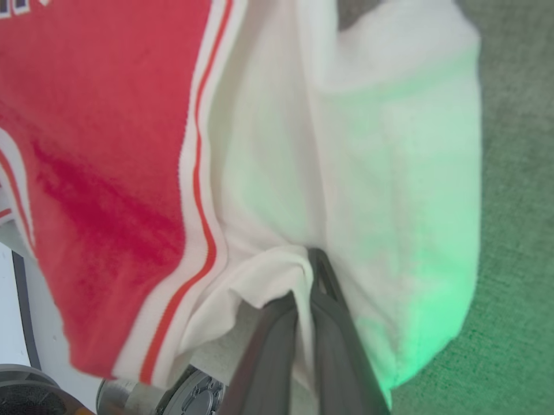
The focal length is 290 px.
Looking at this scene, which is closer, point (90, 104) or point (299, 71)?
point (299, 71)

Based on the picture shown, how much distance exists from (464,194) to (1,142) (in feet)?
0.58

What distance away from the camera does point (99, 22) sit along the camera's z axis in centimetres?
9.4

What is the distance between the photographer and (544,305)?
6.6 cm

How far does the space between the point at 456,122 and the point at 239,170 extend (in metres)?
0.06

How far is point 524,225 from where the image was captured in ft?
0.20

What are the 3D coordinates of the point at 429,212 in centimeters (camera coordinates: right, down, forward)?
(3.6, 0.1, 6.4)

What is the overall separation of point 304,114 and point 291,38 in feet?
0.06

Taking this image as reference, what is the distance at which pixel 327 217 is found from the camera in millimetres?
78

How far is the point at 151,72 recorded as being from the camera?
3.52 inches

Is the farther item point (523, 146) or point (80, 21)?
point (80, 21)

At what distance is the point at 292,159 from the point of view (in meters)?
0.08

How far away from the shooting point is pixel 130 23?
8.8cm

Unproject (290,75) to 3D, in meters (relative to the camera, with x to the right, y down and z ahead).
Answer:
(0.004, -0.034, 0.072)

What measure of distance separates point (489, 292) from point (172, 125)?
108 millimetres

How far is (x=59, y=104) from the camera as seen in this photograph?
11.1 centimetres

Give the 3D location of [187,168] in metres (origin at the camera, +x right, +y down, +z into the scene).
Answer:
(-0.029, -0.013, 0.095)

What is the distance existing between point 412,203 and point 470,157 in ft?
0.05

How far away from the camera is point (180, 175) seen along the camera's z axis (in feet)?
0.32

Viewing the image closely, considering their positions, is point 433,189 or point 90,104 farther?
point 90,104

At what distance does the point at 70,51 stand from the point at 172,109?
0.164ft
